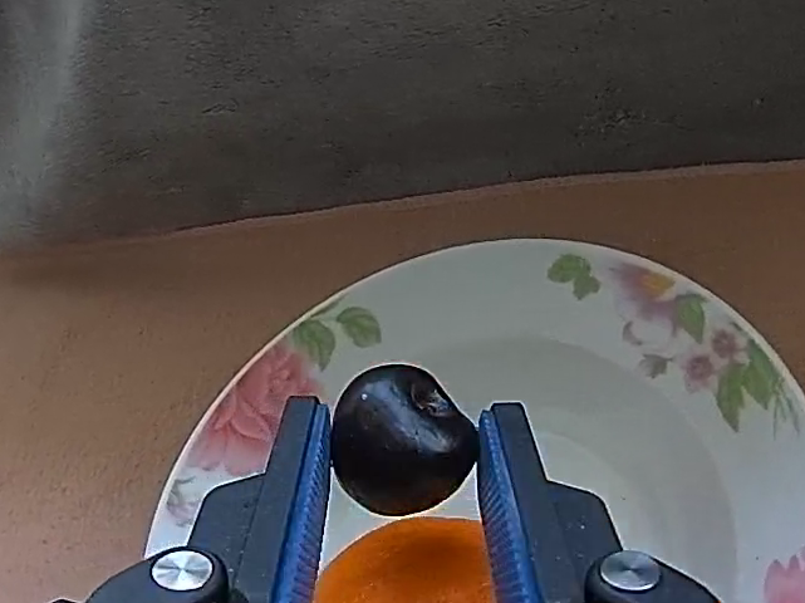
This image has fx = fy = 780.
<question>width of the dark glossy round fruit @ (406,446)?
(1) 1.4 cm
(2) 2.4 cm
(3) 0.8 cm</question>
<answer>(2)</answer>
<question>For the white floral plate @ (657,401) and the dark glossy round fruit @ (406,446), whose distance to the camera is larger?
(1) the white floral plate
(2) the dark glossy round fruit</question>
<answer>(1)</answer>
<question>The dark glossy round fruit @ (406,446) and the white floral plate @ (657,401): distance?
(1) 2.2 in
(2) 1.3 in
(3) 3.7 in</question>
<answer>(3)</answer>
